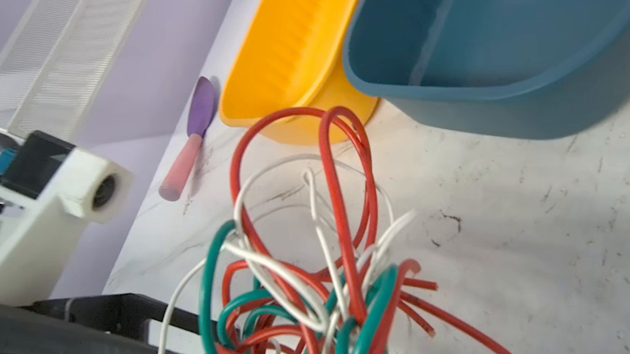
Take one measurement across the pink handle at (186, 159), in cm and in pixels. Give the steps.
Physical size ~ 9.8 cm
Edge pixels: (165, 199), (200, 136)
Size in the image = sqrt((200 - 165)**2 + (199 - 136)**2) = 72 px
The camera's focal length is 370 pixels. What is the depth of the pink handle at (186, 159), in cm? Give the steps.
Depth = focal length * physical size / size in the image = 370 * 9.8 / 72 = 50.4 cm
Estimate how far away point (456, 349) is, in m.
0.19
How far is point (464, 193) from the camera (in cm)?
21.9
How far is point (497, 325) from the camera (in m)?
0.18
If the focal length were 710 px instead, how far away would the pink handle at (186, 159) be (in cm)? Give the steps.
Depth = focal length * physical size / size in the image = 710 * 9.8 / 72 = 96.6 cm
